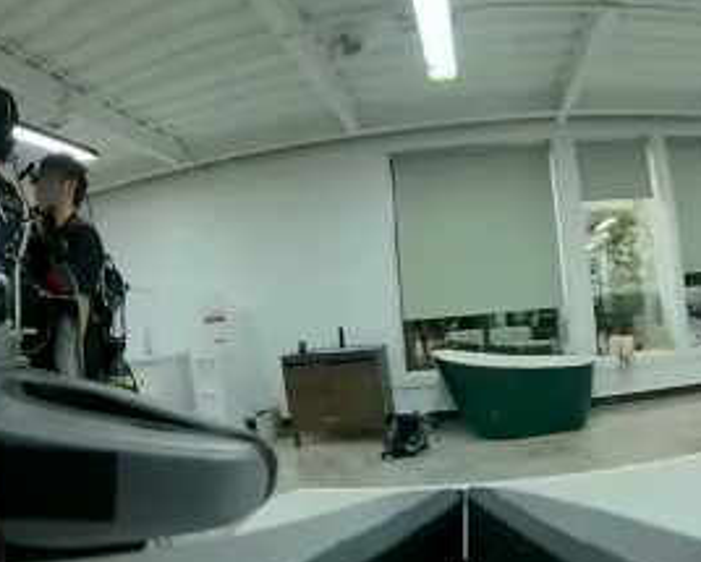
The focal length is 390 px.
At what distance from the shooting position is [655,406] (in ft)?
8.348

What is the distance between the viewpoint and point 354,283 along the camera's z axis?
12.178ft

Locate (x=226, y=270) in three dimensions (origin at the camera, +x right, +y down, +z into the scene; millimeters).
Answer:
(-1239, -104, 4051)

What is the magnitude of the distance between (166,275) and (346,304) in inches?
78.87

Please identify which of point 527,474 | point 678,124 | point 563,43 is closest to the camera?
point 527,474

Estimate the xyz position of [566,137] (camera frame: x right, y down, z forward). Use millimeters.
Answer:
(1931, -1380, 3167)

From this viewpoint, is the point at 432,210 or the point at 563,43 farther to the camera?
the point at 432,210

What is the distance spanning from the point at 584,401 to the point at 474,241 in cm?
172.2

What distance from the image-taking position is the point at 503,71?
109.71 inches

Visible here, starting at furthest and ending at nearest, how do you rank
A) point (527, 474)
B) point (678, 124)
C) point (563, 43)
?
1. point (678, 124)
2. point (563, 43)
3. point (527, 474)

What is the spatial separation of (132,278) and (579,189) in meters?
4.691

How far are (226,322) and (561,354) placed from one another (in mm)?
3087

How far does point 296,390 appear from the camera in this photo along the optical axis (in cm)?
312.9

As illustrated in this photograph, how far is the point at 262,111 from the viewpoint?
3.482 m

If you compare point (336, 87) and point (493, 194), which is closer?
point (336, 87)

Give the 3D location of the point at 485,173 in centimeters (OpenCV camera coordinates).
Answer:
(121.9, -102.2, 347.2)

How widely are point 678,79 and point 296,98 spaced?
3.356m

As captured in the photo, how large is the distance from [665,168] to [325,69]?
3136 mm

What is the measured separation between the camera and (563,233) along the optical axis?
124.47 inches

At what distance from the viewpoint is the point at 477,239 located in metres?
3.475

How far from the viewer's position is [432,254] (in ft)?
11.769

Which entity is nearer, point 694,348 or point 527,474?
point 527,474

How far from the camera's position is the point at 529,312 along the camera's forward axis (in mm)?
3333
